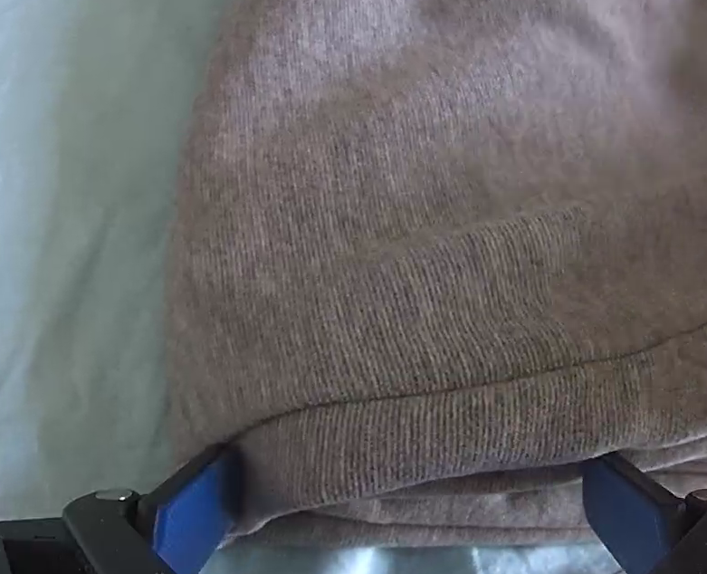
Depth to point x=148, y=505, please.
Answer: 3.9in
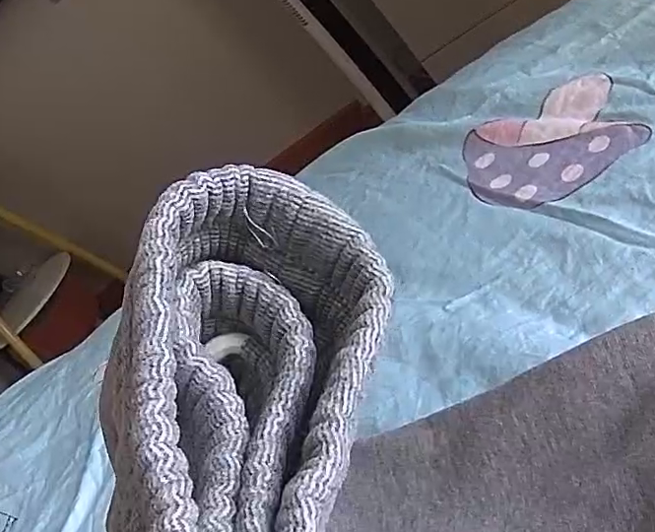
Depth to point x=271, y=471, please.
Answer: 4.5in
